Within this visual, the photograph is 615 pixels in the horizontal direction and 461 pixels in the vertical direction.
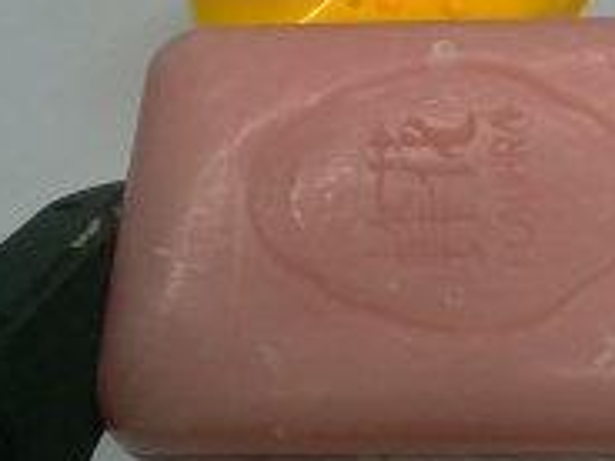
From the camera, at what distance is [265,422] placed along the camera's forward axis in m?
0.071

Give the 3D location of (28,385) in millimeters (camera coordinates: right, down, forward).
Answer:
(-25, 14, 69)

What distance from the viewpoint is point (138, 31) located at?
10.16 inches

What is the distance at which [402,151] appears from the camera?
0.248ft

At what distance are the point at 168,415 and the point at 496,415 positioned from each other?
0.031 m

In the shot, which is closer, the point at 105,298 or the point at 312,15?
the point at 105,298

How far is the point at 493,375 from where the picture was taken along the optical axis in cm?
6.8

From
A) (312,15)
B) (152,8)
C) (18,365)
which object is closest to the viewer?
(18,365)

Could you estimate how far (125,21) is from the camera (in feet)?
0.854

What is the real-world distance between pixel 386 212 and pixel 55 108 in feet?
0.645

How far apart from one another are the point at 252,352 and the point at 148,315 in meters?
0.011

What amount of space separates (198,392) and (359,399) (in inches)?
0.60

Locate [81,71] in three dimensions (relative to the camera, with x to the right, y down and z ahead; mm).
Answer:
(-76, -54, 250)

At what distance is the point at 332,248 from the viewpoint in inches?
2.90

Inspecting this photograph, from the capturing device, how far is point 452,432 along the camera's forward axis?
0.069 metres

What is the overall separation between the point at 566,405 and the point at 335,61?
43 millimetres

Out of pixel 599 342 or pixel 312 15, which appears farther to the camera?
pixel 312 15

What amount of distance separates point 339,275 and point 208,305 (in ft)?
0.043

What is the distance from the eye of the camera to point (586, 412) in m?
0.067

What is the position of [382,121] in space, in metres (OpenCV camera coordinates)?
(0.008, -0.012, 0.077)

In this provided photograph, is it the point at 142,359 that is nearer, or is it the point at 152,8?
the point at 142,359

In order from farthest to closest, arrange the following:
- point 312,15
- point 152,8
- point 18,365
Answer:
point 152,8, point 312,15, point 18,365

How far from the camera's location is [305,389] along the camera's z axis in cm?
7.0
